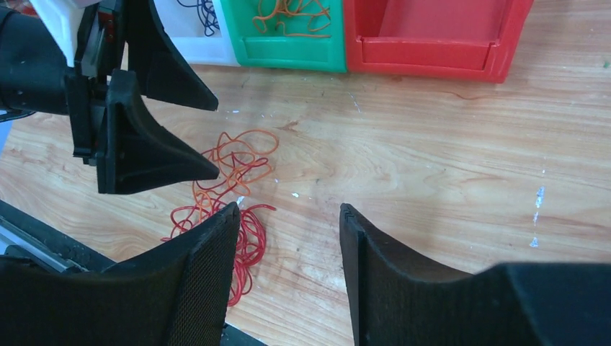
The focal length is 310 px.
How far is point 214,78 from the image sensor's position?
1.237 feet

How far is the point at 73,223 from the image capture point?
43.8 cm

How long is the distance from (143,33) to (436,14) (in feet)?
0.804

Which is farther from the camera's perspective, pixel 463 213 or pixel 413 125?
pixel 413 125

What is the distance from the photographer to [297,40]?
0.908 feet

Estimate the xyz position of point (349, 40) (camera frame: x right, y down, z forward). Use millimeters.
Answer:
(38, -106, 250)

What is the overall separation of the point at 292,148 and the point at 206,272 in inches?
8.67

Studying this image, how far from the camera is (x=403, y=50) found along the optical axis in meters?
0.238

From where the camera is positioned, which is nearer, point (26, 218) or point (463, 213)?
point (463, 213)

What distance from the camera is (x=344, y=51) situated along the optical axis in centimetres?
25.9

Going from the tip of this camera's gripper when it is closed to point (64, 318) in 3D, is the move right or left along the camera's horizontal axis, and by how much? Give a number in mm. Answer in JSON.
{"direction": "left", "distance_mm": 28}

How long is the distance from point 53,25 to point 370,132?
0.228 meters

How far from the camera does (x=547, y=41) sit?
234 mm

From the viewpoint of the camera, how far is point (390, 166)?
265mm

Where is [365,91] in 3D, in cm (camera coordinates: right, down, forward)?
(5.9, -7.4, 28.9)

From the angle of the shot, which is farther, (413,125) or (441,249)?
(413,125)

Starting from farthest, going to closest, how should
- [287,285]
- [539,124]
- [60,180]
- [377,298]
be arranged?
[60,180] → [287,285] → [539,124] → [377,298]

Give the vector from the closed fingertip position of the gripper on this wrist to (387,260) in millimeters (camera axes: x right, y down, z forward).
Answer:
(28, 4, -69)

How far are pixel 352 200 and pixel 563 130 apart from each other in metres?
0.161

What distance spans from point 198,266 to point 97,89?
155 millimetres

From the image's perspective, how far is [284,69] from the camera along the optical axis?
13.18 inches

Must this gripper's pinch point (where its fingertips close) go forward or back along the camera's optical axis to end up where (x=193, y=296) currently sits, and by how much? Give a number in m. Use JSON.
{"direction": "back", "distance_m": 0.063}

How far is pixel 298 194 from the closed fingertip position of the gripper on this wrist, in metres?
0.147

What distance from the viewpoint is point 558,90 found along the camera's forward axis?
0.737 ft

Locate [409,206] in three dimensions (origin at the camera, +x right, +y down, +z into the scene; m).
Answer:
(0.087, 0.029, 0.252)

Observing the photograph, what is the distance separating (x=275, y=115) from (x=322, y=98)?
5.4 centimetres

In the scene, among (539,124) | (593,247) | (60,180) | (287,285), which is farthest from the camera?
(60,180)
